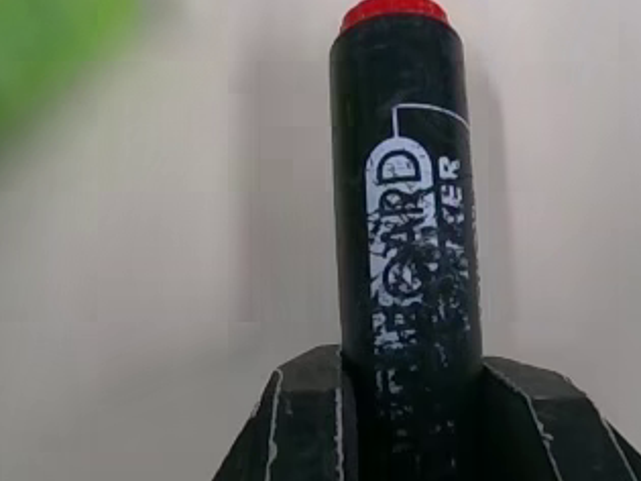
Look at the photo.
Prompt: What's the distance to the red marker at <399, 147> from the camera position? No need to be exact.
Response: 10 cm.

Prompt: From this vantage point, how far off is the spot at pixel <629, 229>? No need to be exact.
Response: 13 cm.

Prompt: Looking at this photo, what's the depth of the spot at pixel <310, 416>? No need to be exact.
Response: 7 cm.

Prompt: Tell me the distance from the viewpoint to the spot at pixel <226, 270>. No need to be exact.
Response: 13 cm.

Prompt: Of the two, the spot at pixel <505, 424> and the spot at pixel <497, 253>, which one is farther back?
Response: The spot at pixel <497, 253>.

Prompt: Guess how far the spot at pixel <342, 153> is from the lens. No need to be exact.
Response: 10 cm.

